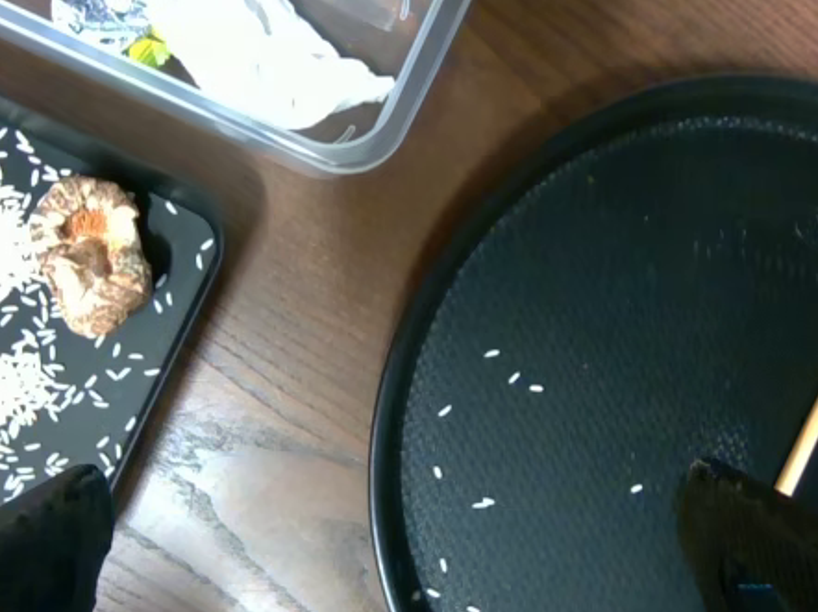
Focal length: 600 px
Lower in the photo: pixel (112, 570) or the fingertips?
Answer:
In the photo, pixel (112, 570) appears lower than the fingertips.
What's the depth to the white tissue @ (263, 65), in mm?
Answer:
244 millimeters.
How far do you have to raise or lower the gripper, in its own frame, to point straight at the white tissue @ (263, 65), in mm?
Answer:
Estimate: 44 millimeters up.
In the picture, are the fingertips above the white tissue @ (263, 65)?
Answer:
No.
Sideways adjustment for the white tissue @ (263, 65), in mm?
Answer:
About 54 millimeters left, I think.
